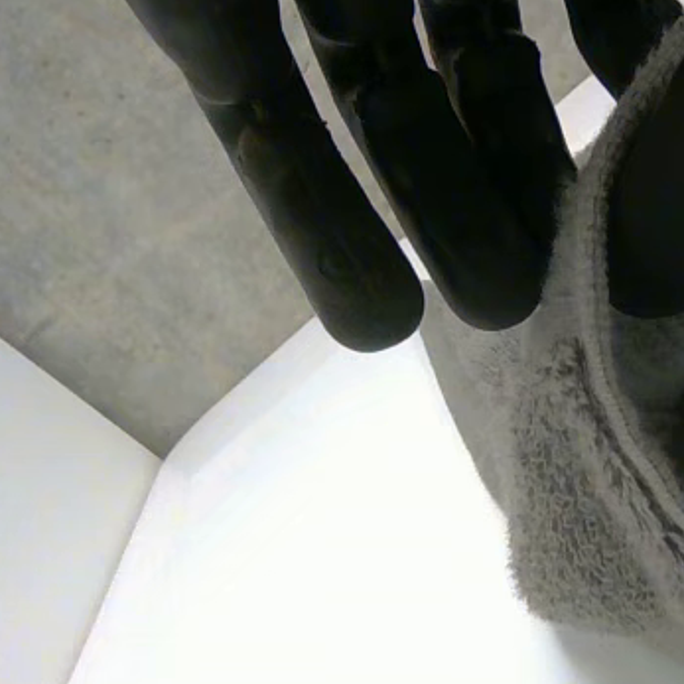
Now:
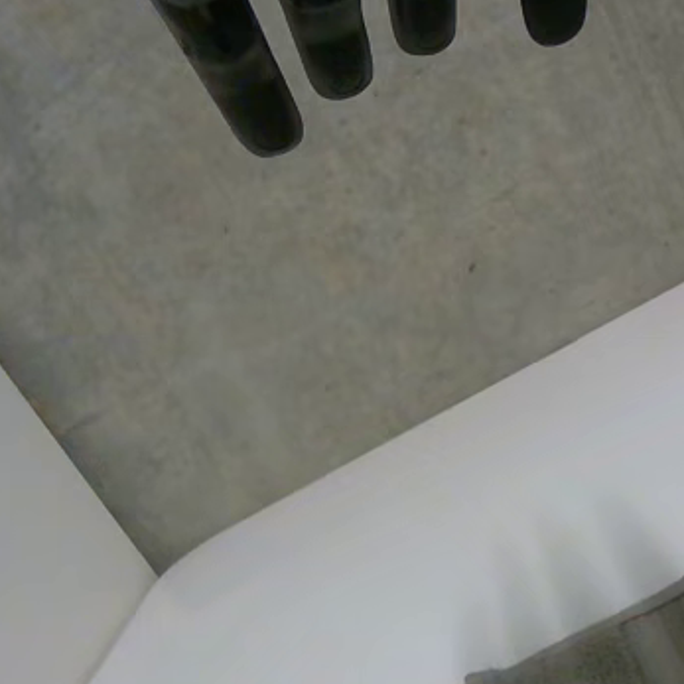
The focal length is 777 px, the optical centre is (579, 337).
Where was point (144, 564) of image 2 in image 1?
[146, 451]
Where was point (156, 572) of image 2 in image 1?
[160, 457]
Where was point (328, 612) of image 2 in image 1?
[326, 423]
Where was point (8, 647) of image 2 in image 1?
[33, 531]
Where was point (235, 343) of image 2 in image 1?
[168, 216]
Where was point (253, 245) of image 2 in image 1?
[155, 107]
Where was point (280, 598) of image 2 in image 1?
[280, 430]
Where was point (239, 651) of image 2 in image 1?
[253, 480]
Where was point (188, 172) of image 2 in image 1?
[60, 40]
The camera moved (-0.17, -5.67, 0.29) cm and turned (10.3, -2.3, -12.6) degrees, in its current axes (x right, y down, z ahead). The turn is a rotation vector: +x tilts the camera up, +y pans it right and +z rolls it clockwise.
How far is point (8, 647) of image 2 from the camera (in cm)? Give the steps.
Match in image 1: (33, 531)
Lens distortion: too large to triangulate
Depth by eye ≈ 45.4 cm
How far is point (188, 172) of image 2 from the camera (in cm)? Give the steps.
Match in image 1: (60, 40)
Lens distortion: too large to triangulate
Depth by eye ≈ 60.3 cm
